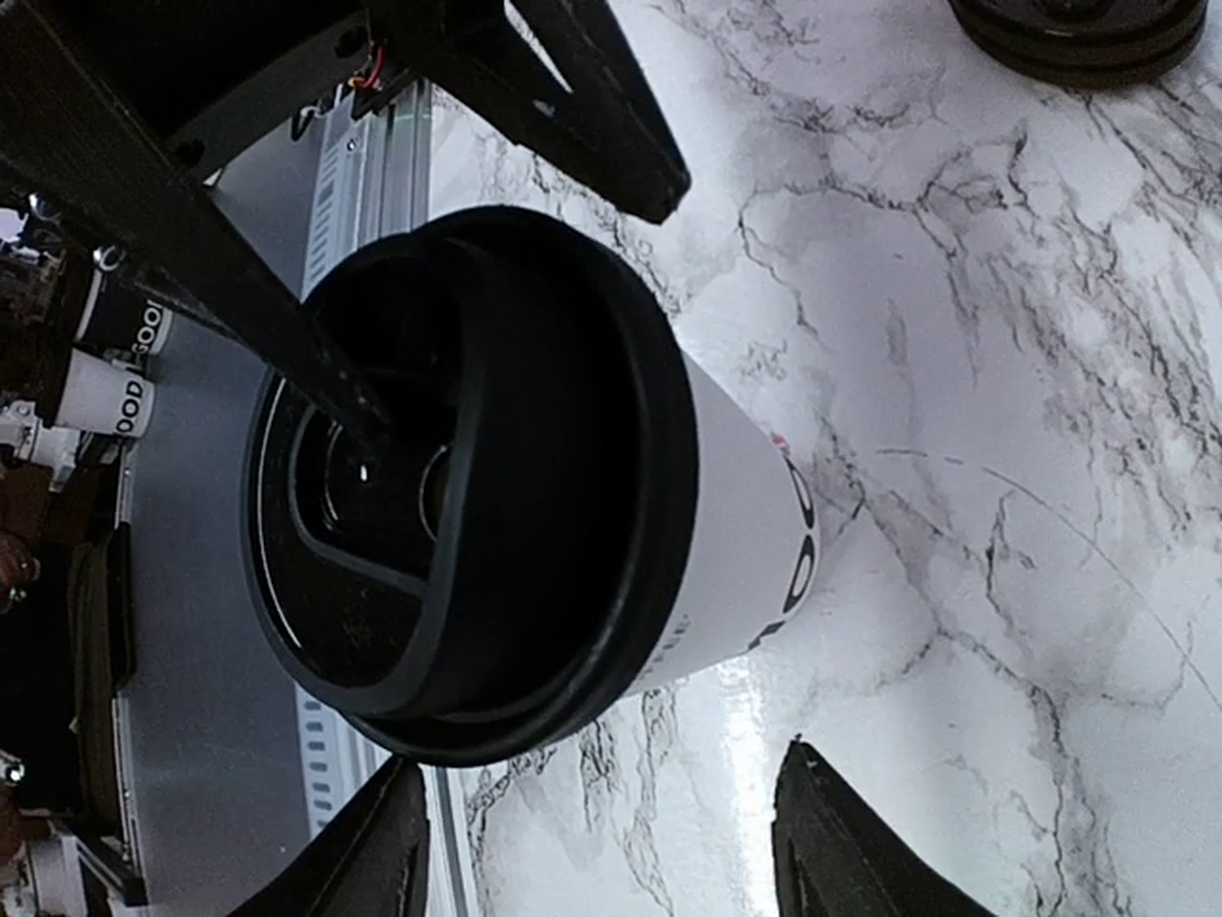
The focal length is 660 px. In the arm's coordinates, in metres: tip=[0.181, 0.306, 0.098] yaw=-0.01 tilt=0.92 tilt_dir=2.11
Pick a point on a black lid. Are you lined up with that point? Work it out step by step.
Black lid: pixel (1072, 42)
Where the gripper would land, going straight down: (787, 719)
Offset right in the image ≈ 0.117 m
Offset up in the image ≈ 0.162 m
Image right, in the arm's axes = (cos(yaw), sin(yaw)) = (cos(-0.01), sin(-0.01)) = (1.000, -0.010)
Image up, in the arm's axes = (-sin(yaw), cos(yaw)) = (0.010, 1.000)
Move = offset right × image right + offset up × image up = 0.117 × (1.000, -0.010) + 0.162 × (0.010, 1.000) = (0.119, 0.161) m
Goal = tip + move = (0.181, 0.306) + (0.119, 0.161) = (0.300, 0.467) m
Distance to move = √(0.119² + 0.161²) = 0.200 m
Lined up (within 0.02 m)? 0.200 ≥ 0.02, so no
